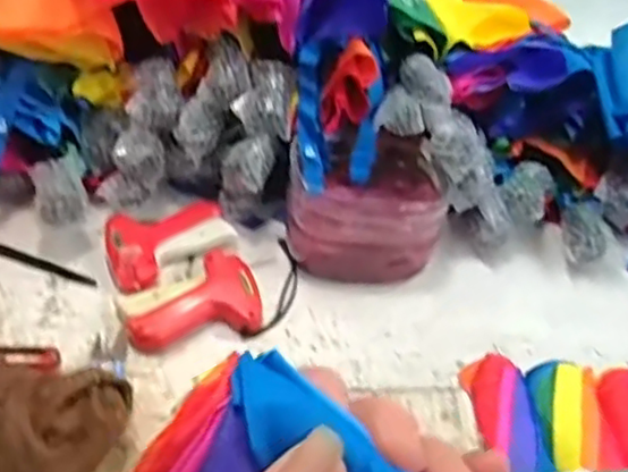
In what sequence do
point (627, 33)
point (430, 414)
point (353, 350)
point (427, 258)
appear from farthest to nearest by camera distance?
1. point (627, 33)
2. point (427, 258)
3. point (353, 350)
4. point (430, 414)

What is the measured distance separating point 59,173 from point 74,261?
0.289ft

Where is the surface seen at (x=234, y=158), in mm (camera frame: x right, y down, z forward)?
(-80, -78, 740)

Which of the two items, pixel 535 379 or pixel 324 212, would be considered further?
pixel 324 212

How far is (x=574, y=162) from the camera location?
33.14 inches

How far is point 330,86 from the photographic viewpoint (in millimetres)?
773

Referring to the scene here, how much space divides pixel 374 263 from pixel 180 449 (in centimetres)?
53.3

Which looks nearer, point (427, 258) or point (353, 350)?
point (353, 350)

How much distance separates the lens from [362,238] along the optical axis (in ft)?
2.35

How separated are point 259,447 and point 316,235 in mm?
514

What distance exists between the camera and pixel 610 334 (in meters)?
0.72

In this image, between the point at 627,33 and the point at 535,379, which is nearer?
the point at 535,379

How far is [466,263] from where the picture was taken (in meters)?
0.77

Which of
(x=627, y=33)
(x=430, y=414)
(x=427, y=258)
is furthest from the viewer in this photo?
(x=627, y=33)

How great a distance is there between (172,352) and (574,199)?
47.6 centimetres

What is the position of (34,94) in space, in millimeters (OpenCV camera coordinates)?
(-283, -144, 759)

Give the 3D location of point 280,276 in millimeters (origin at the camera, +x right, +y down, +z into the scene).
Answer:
(-33, 40, 740)

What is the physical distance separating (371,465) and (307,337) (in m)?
0.48

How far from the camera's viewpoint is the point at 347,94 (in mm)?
793

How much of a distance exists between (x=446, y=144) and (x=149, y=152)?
0.976ft

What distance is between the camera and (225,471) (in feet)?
0.66

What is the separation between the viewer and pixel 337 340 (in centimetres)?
67.9

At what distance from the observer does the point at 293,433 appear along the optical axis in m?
0.20
